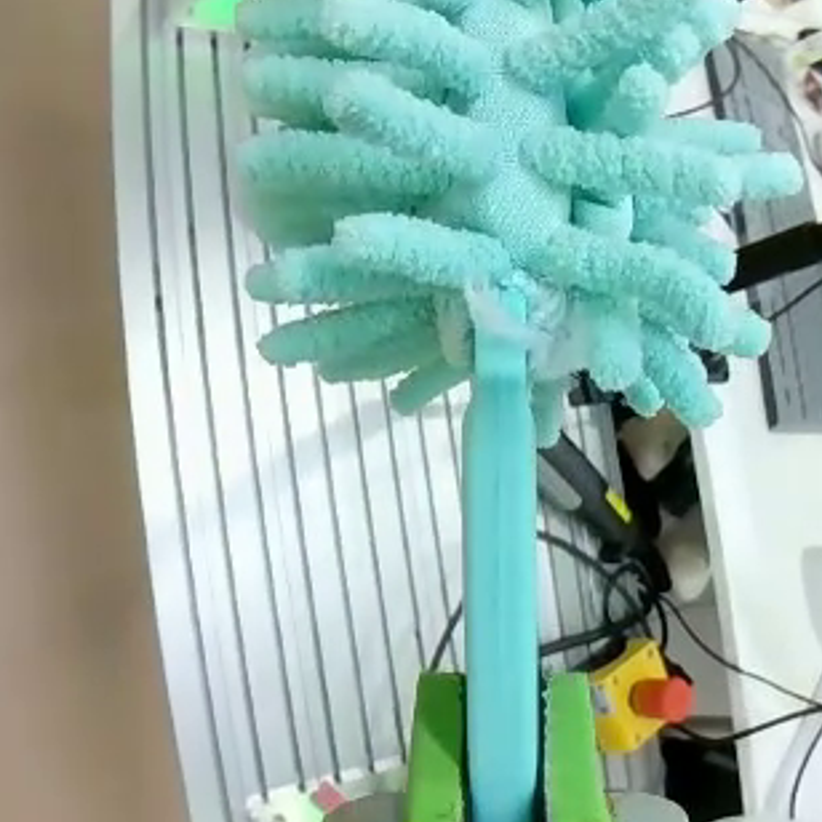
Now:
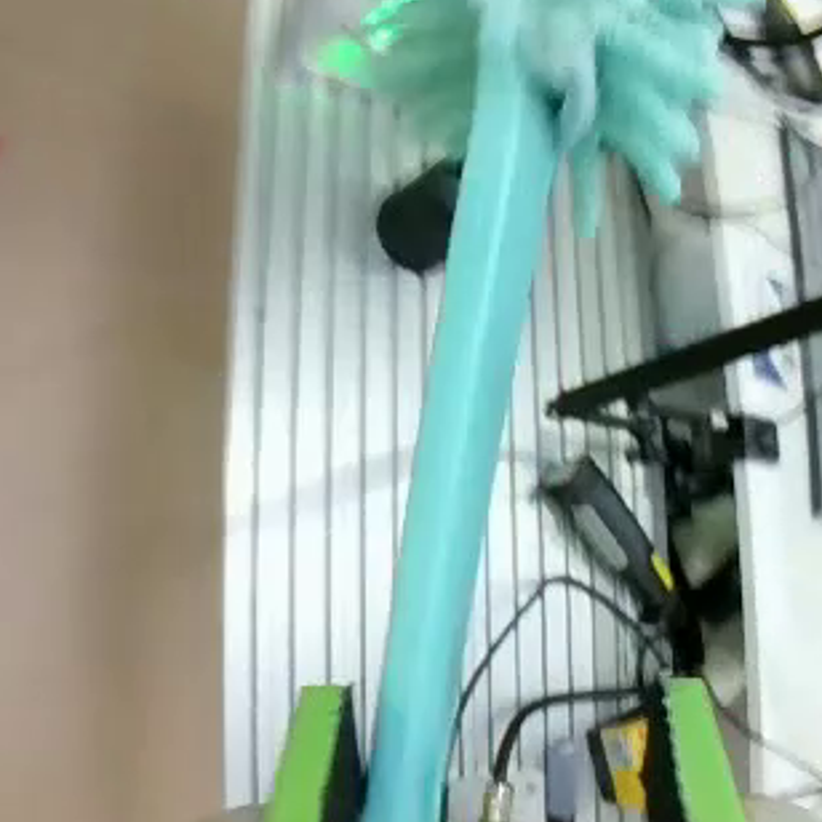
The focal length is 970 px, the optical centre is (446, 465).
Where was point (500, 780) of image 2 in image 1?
hidden
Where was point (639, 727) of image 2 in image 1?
[611, 671]
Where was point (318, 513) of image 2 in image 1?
[250, 506]
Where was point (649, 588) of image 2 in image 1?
[607, 524]
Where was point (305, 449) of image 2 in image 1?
[228, 441]
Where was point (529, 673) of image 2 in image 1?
hidden
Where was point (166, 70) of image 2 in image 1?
[16, 71]
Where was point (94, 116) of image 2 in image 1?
out of view
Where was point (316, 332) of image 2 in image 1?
[223, 312]
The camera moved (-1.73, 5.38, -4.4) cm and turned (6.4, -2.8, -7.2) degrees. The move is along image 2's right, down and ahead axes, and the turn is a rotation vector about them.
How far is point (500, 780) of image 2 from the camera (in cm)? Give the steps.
Match in image 1: hidden, so can't triangulate
Depth: about 72.8 cm
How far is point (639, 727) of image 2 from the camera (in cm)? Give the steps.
Match in image 1: (611, 671)
Lens distortion: too large to triangulate
Depth: about 82.3 cm
